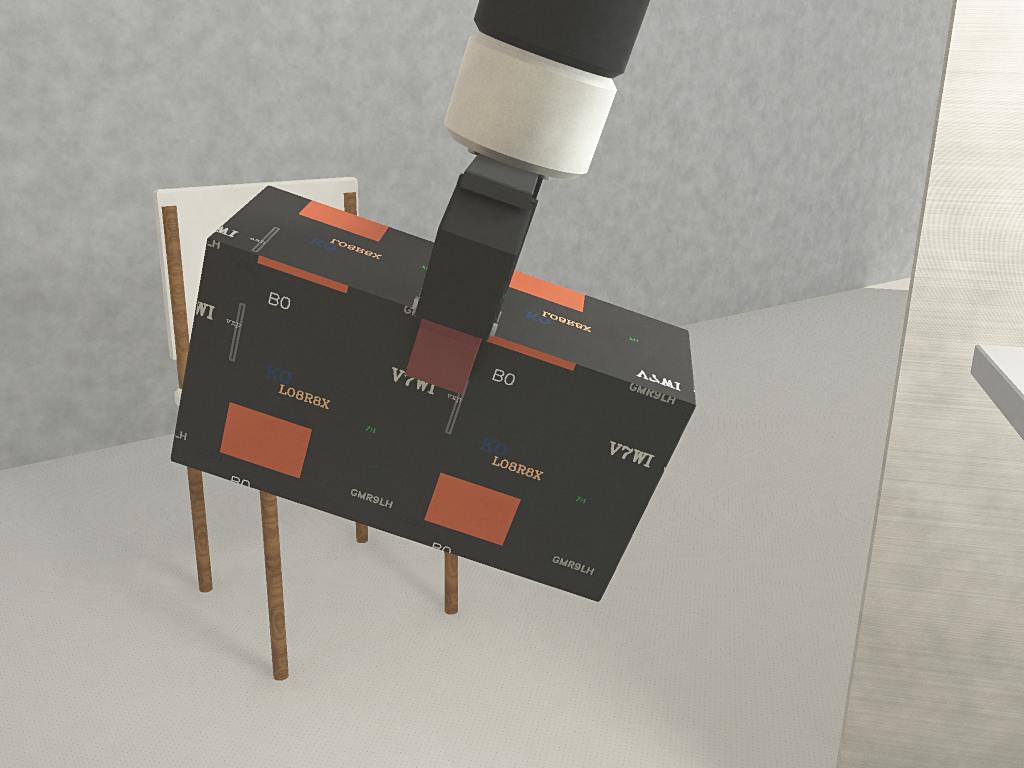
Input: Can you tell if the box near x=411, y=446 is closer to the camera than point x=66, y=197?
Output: yes
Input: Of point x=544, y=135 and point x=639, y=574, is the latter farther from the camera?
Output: yes
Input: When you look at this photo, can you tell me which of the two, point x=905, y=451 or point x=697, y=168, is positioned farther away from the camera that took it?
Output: point x=697, y=168
